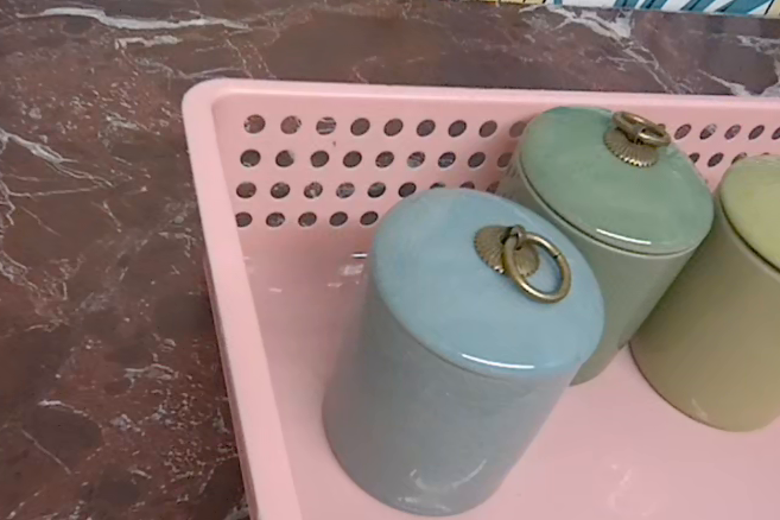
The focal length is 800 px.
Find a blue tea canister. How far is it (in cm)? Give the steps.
Position in the image: (481, 315)
Edge pixels: (356, 324), (564, 389)
Apparent size = sqrt((564 - 356)^2 + (389 - 324)^2) = 218 px
Actual size ≈ 6.8 cm
Distance from the camera = focal length * actual size / apparent size = 800 * 6.8 / 218 = 25.0 cm
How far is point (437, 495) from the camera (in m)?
0.292
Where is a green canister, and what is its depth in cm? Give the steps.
Position in the image: (600, 171)
Edge pixels: (571, 107), (652, 309)
Apparent size = sqrt((652 - 571)^2 + (309 - 107)^2) = 218 px
Actual size ≈ 8.1 cm
Distance from the camera = focal length * actual size / apparent size = 800 * 8.1 / 218 = 29.7 cm
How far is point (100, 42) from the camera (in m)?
0.448
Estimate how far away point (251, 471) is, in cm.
20.6
